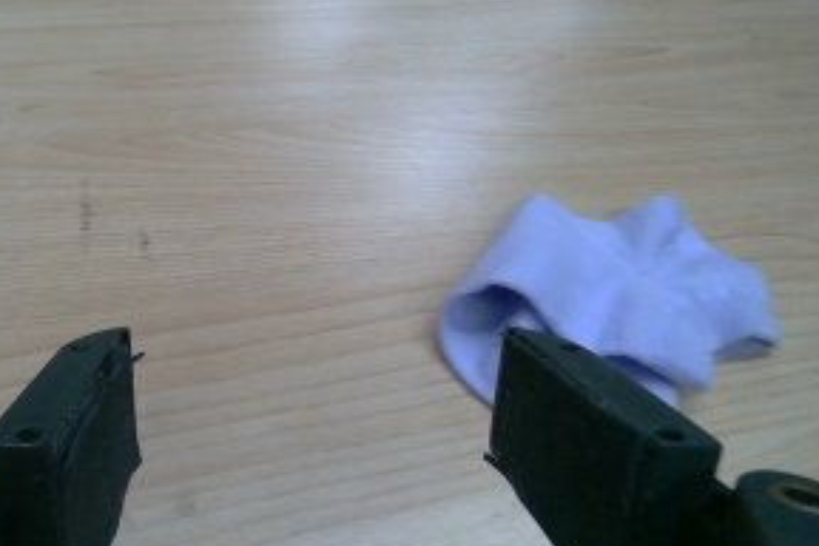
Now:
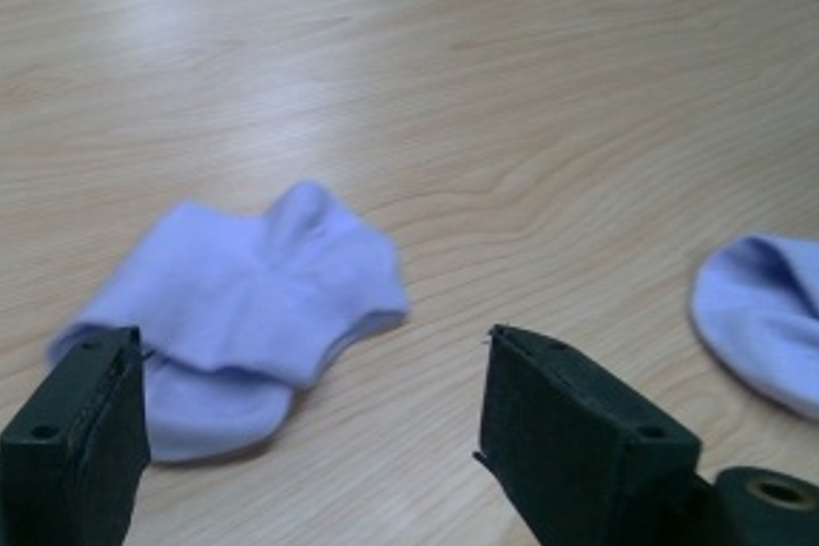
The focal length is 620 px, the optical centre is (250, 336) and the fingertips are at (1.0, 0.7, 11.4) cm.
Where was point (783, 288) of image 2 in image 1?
out of view
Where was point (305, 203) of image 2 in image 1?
[668, 218]
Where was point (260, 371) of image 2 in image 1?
[654, 366]
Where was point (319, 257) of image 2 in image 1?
[685, 272]
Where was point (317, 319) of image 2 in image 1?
[695, 331]
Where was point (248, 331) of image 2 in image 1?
[637, 327]
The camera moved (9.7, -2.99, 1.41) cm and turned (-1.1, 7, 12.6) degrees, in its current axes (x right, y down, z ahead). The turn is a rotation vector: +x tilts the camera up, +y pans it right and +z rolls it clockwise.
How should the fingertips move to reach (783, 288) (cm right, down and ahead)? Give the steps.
Match in image 1: out of view, so can't triangulate
Estimated depth ~ 23.5 cm
Right of the camera ~ 20.5 cm
Down from the camera ~ -1.8 cm
From the fingertips = (right, down, depth) - fingertips = (20.5, -1.8, 23.5) - (1.0, 0.7, 11.4) = (19.5, -2.5, 12.1) cm
Between the fingers? no
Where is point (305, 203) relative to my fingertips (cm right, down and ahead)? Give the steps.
Match in image 1: (668, 218)
Lens distortion: small
Without the rotation = (668, 218) rotated by (1.1, -7, -12.6) degrees = (534, 139)
Parallax in x = 534 - 305 = 229 px
Pixels from centre = 534 - 250 = 284 px
Depth = (focal length * move right - pixels from centre * move ahead) / parallax = (620 * 9.7 - 284 * 1.41) / 229 = (6014 - 400.44) / 229 = 5613.56 / 229 = 24.5 cm
Right of the camera = (x - centre x) * depth / focal length = (305 - 250) * 24.5 / 620 = 2.2 cm
Down from the camera = (y - centre y) * depth / focal length = (203 - 336) * 24.5 / 620 = -5.3 cm
From the fingertips = (right, down, depth) - fingertips = (2.2, -5.3, 24.5) - (1.0, 0.7, 11.4) = (1.2, -6.0, 13.1) cm
Between the fingers? no
